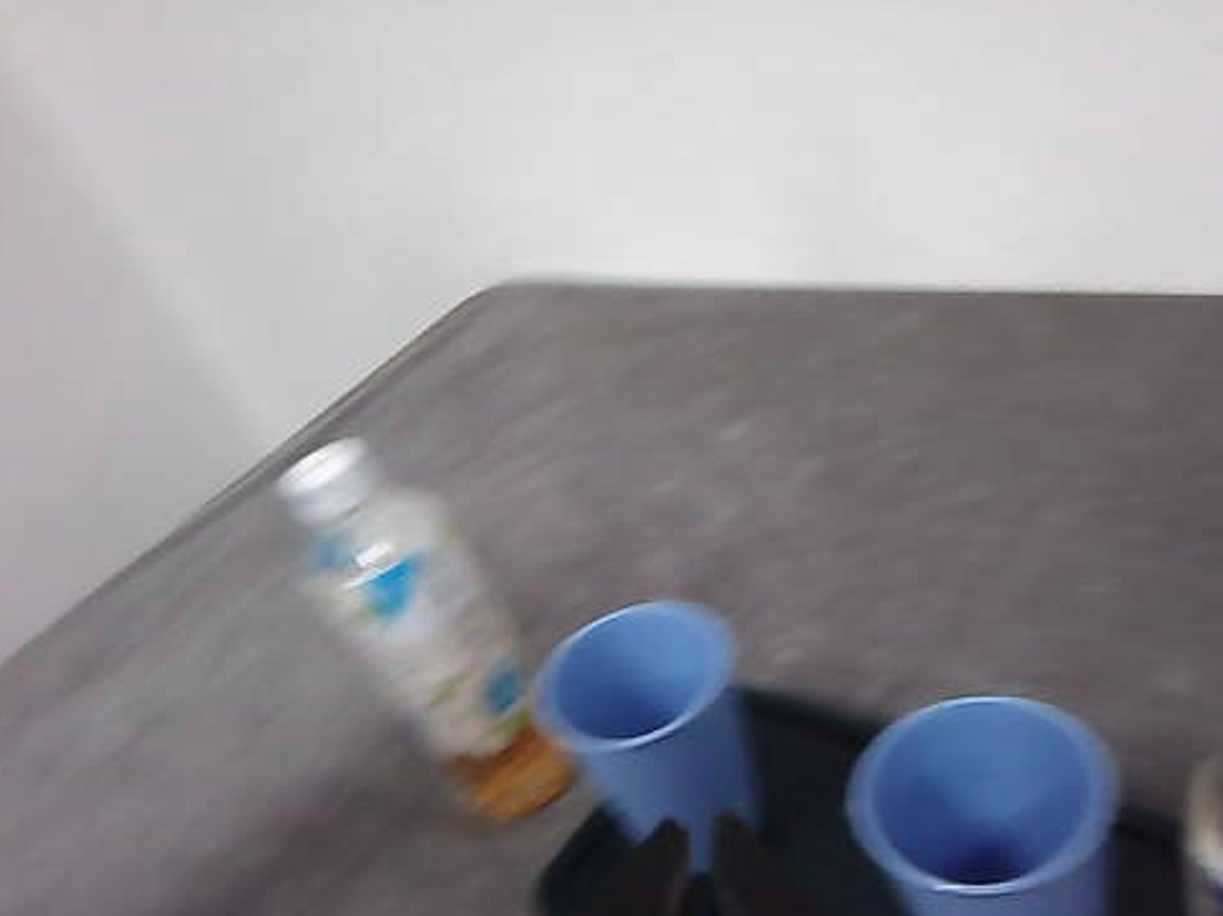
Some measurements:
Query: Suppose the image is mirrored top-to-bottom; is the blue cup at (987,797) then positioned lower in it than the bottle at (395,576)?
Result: no
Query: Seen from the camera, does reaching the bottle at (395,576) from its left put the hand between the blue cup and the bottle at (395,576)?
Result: no
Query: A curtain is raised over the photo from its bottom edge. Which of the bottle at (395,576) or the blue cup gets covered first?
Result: the blue cup
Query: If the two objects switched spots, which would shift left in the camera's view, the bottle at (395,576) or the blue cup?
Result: the blue cup
